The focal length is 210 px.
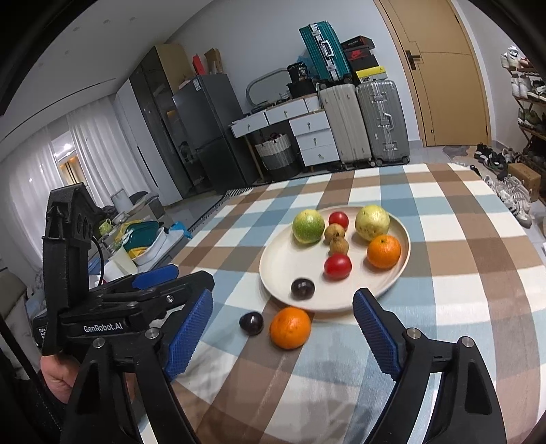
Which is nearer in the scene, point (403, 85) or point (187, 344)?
point (187, 344)

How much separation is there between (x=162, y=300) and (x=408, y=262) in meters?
0.255

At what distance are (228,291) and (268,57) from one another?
2439mm

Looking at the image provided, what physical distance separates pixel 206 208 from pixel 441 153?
2562 millimetres

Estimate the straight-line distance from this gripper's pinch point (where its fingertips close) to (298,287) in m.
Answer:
0.099

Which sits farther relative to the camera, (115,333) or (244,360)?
(244,360)

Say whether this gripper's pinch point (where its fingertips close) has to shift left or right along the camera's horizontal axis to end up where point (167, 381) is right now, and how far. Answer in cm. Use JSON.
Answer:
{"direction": "left", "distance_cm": 4.0}

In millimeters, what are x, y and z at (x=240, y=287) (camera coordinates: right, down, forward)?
(-62, 73, 294)

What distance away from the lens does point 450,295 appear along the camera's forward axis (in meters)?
0.161

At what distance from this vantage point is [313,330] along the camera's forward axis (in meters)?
0.199

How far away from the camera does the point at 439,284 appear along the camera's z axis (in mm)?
178

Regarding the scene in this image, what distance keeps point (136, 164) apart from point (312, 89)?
309.9 centimetres

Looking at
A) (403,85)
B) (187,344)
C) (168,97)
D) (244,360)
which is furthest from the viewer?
(168,97)

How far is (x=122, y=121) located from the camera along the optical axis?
91.79 inches

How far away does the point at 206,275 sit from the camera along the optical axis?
0.484ft

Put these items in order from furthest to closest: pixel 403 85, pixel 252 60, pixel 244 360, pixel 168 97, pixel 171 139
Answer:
pixel 171 139 → pixel 168 97 → pixel 252 60 → pixel 403 85 → pixel 244 360

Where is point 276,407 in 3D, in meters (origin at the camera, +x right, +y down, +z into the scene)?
(-0.006, 0.150, 0.140)

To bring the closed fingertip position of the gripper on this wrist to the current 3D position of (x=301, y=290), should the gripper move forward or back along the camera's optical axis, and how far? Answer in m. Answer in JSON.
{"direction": "forward", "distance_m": 0.095}

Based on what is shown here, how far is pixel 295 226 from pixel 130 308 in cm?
24.2

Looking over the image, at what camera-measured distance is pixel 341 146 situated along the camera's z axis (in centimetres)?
166.6

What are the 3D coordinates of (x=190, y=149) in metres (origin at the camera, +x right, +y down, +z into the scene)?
(-1.206, -1.134, 2.378)

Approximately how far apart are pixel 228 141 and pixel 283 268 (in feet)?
6.841

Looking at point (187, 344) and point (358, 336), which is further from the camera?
point (358, 336)

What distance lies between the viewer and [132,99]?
2.024m

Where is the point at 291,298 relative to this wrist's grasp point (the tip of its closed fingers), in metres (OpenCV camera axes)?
(0.009, 0.035, 0.108)

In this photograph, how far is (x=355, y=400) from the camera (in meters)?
0.125

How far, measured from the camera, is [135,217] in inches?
45.55
